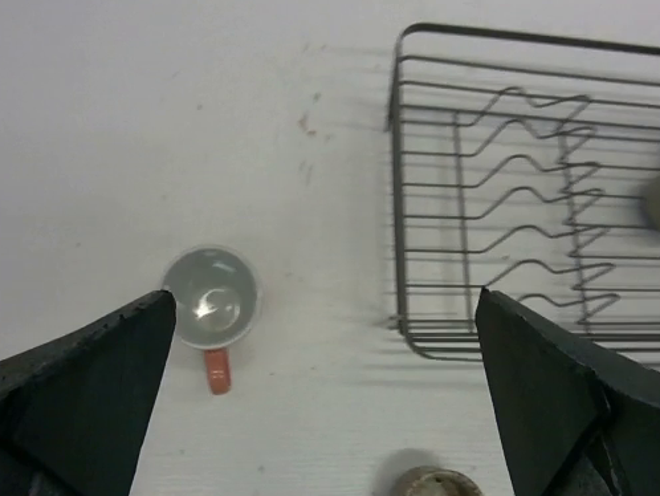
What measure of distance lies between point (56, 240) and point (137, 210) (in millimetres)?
66

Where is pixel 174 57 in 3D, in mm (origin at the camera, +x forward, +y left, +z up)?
(468, 141, 172)

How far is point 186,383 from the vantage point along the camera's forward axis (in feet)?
1.343

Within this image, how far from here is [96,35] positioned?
0.463 m

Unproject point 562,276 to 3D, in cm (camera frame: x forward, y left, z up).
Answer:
(47.4, -21.8, -2.7)

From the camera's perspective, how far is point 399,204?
43.9cm

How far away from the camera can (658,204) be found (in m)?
0.466

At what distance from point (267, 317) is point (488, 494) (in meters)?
0.234

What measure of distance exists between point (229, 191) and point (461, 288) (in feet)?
0.723

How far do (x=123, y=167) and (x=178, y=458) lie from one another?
239 mm

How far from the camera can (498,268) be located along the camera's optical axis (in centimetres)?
46.7

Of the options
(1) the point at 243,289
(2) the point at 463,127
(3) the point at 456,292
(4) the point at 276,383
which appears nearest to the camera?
(1) the point at 243,289

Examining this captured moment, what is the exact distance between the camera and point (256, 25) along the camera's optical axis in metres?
0.487

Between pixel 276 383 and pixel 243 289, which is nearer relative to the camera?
pixel 243 289

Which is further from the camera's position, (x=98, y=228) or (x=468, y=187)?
(x=468, y=187)

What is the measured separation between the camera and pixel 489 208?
476 millimetres

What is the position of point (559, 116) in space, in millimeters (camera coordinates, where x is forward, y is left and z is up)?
(512, -233, 134)

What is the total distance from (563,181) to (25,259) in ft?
1.585

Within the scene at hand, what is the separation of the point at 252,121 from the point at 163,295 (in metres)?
0.345

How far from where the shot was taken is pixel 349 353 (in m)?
0.432

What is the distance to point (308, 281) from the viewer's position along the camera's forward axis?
44.0 centimetres

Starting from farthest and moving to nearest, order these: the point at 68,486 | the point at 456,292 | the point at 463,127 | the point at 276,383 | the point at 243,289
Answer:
the point at 463,127 → the point at 456,292 → the point at 276,383 → the point at 243,289 → the point at 68,486
